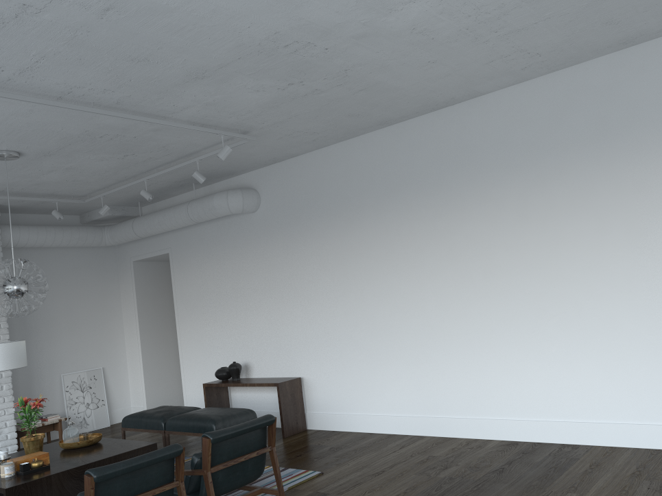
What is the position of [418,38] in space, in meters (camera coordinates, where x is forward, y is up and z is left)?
(4.24, 1.46, -0.61)

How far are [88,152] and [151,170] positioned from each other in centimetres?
108

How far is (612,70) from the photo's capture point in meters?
5.02

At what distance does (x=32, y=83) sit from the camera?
4.20m

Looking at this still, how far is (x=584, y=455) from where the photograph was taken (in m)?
4.89

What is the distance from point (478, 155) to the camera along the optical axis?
578cm

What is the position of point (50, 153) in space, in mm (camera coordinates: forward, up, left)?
(5892, 921, 2720)

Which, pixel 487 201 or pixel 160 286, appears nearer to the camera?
pixel 487 201

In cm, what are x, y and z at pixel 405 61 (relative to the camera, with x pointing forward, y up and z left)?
(465, 143, -57)

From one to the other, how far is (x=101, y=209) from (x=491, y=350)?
16.6 feet

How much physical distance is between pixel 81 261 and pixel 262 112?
5.15 m

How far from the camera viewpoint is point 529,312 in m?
5.49

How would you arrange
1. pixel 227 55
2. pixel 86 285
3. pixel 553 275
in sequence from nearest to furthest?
pixel 227 55
pixel 553 275
pixel 86 285

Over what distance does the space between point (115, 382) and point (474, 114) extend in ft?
22.2

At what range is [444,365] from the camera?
19.8 ft

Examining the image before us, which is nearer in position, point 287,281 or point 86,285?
point 287,281

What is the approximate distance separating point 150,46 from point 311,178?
3.39 meters

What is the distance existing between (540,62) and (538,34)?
2.10 feet

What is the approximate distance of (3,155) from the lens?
5.68 m

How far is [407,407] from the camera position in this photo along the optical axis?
249 inches

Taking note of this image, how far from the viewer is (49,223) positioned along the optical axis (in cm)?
893

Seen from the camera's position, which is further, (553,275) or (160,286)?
(160,286)

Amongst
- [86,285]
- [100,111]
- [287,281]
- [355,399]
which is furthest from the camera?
[86,285]
